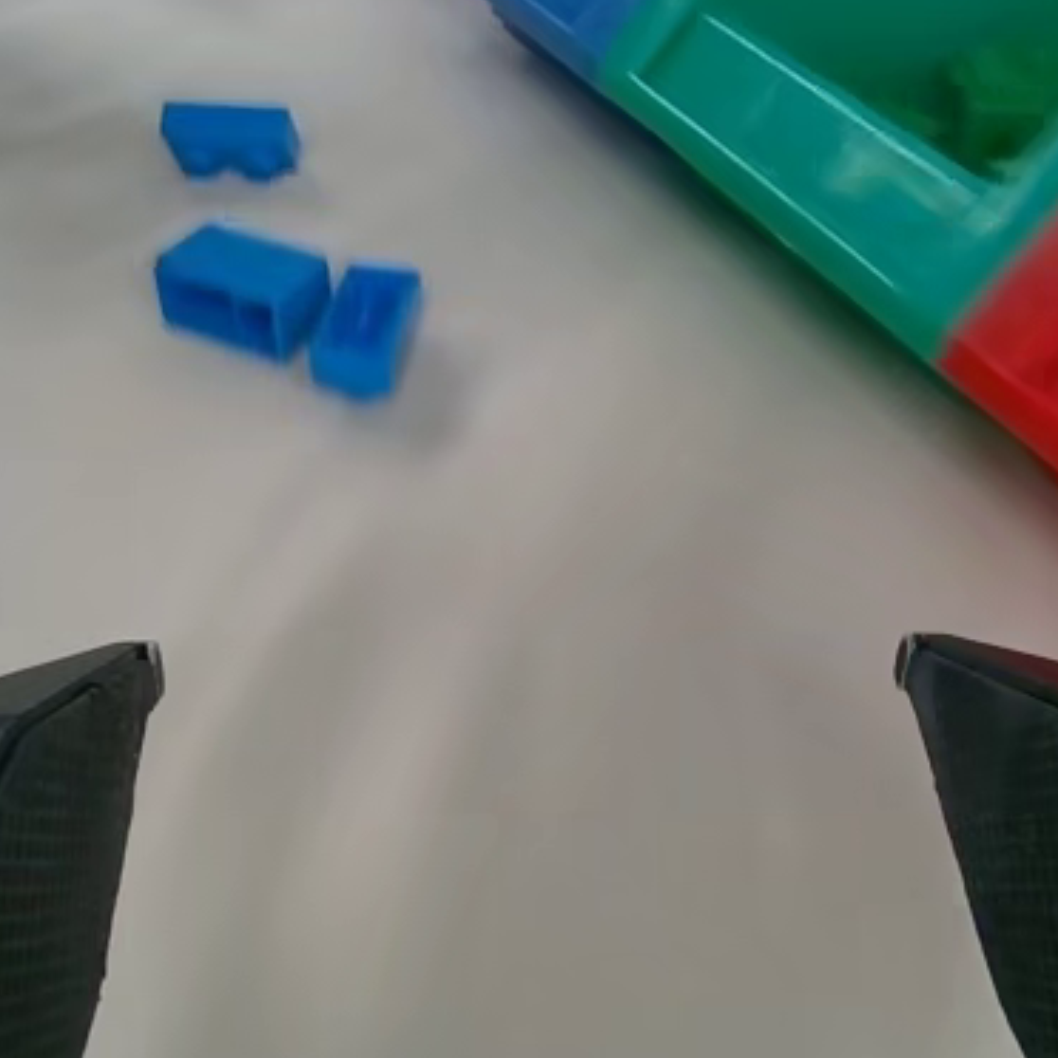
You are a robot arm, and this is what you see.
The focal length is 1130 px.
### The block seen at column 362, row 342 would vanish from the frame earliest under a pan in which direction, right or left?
right

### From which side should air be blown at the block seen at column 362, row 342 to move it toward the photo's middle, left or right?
left

